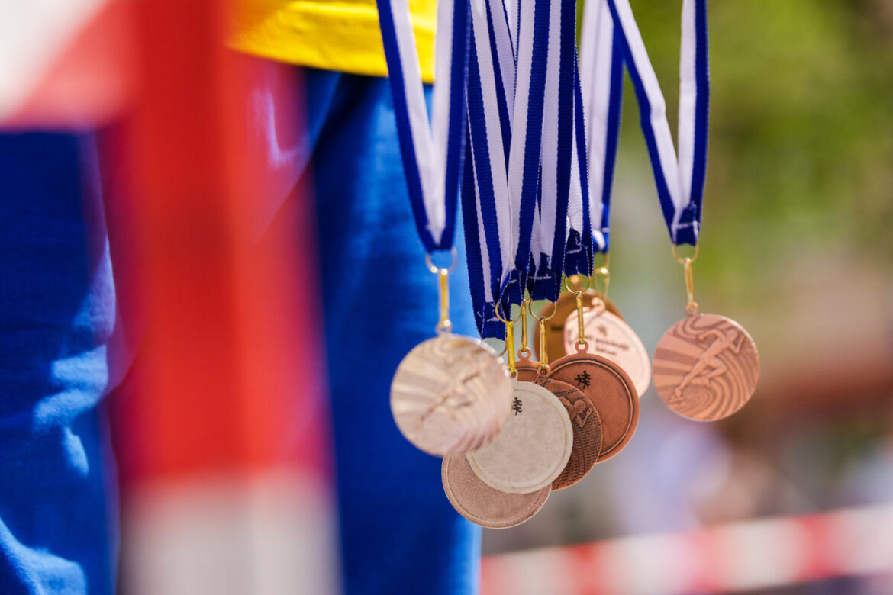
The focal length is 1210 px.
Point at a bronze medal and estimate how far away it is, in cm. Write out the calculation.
Position in the image: (578, 424)
Edges: (528, 359), (588, 471)
Size in pixels = sqrt((588 - 528)^2 + (471 - 359)^2) = 127 px
Real size: about 5.4 cm
Distance from the camera = focal length * real size / size in pixels = 1210 * 5.4 / 127 = 51.4 cm
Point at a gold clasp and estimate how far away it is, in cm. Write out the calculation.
Position in the image: (443, 290)
Edges: (444, 332), (450, 248)
Size in pixels = sqrt((450 - 444)^2 + (332 - 248)^2) = 84 px
Real size: about 3.2 cm
Distance from the camera = focal length * real size / size in pixels = 1210 * 3.2 / 84 = 46.1 cm
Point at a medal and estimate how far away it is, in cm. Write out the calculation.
Position in the image: (450, 389)
Edges: (446, 269), (452, 453)
Size in pixels = sqrt((452 - 446)^2 + (453 - 269)^2) = 184 px
Real size: about 6.8 cm
Distance from the camera = focal length * real size / size in pixels = 1210 * 6.8 / 184 = 44.7 cm
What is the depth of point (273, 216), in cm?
51.8
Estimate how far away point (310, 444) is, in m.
0.529
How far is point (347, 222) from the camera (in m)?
0.522
